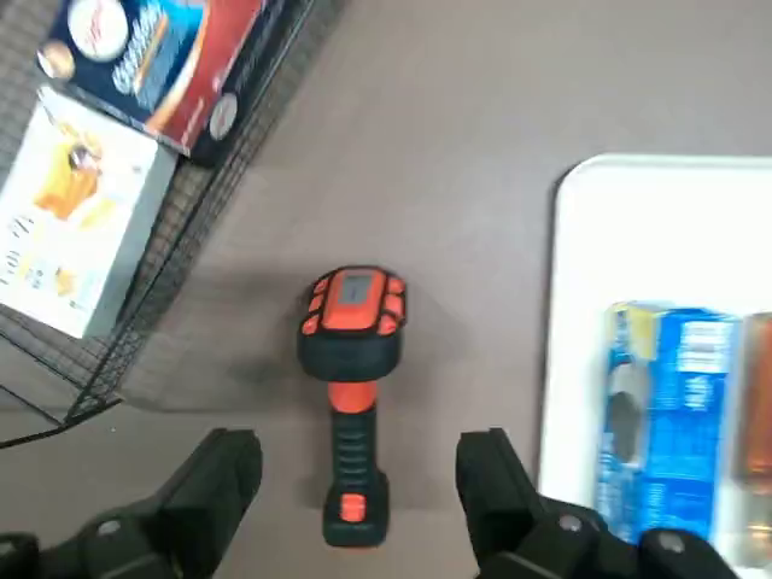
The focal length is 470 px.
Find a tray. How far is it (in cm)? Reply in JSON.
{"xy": [656, 223], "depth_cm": 34.6}
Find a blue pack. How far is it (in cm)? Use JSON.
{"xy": [677, 423], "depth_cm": 30.7}
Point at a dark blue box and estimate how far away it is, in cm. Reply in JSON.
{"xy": [163, 62], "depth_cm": 29.9}
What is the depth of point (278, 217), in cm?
36.3
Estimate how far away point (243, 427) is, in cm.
38.1
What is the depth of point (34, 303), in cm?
32.5
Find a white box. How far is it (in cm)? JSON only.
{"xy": [80, 211], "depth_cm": 32.0}
